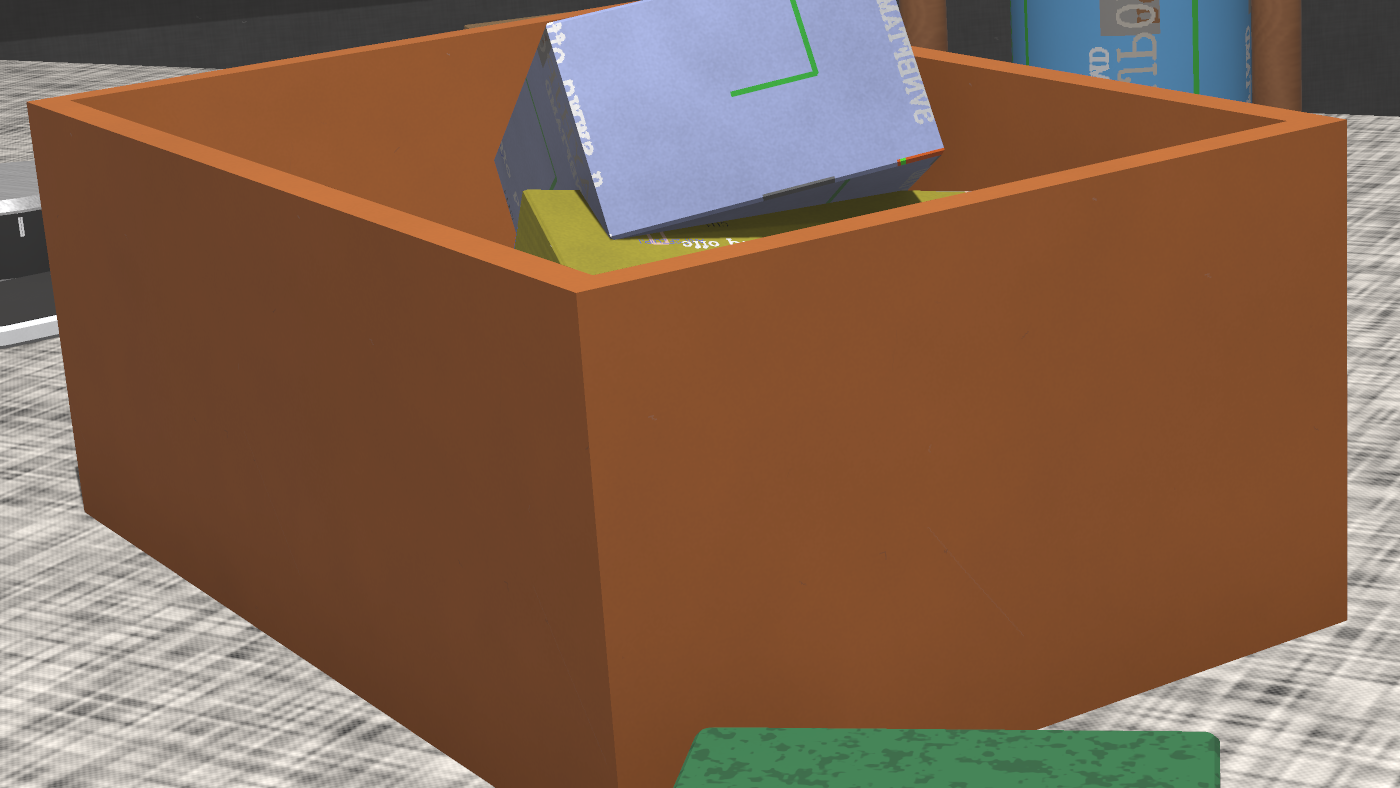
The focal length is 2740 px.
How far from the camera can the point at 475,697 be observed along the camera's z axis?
1.930 feet

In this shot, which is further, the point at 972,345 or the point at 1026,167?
the point at 1026,167

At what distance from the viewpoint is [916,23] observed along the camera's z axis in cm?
114.5

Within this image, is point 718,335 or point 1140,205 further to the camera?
point 1140,205

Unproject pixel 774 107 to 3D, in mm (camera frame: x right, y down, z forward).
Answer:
(17, -66, 633)

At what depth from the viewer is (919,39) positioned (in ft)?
3.76

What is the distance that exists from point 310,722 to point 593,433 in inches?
5.81

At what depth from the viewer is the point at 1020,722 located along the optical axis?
596mm

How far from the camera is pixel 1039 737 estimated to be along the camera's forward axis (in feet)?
1.69

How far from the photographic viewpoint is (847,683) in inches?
22.31

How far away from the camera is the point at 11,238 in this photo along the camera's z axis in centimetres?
105.0

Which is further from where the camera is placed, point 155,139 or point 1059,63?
point 1059,63

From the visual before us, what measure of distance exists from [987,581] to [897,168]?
0.11 m

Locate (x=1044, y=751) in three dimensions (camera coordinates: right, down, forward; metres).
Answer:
(0.064, 0.066, 0.509)

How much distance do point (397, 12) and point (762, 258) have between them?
102.51 inches

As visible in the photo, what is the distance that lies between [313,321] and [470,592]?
0.08 m

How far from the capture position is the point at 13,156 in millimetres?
1321
